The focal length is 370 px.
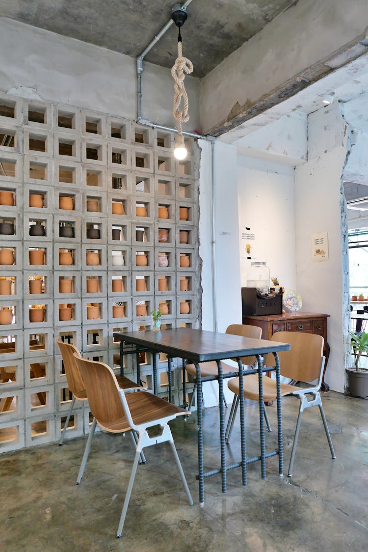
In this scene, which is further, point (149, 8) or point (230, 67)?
point (230, 67)

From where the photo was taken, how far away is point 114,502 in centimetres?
209

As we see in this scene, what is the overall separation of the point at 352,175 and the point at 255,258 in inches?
64.0

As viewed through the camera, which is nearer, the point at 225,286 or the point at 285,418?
the point at 285,418

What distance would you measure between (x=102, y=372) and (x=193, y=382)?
6.26 feet

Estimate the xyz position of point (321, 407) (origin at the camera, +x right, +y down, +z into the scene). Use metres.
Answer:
(0.94, 0.90, 2.56)

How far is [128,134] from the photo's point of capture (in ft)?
11.4

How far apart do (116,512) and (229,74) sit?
3641 mm

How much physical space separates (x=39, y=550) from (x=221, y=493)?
99 cm

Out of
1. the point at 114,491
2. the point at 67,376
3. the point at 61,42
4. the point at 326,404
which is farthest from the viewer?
the point at 326,404

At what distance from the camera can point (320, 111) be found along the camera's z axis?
473 centimetres

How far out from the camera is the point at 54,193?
3.10 metres

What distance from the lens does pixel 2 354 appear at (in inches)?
112

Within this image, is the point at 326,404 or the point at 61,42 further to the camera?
the point at 326,404

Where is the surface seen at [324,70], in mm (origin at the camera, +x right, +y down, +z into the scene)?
(1019, -1494, 2717)

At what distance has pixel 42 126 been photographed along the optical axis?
308 cm

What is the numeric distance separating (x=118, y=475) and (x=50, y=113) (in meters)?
2.82

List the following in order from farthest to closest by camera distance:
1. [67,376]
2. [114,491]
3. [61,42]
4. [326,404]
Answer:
[326,404] → [61,42] → [67,376] → [114,491]

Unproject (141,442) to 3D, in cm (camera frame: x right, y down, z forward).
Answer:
(-22, 84, 188)

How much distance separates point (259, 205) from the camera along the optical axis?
15.9ft

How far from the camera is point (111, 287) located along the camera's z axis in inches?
132

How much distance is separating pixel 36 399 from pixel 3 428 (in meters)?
1.21

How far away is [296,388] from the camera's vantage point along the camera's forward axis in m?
2.62
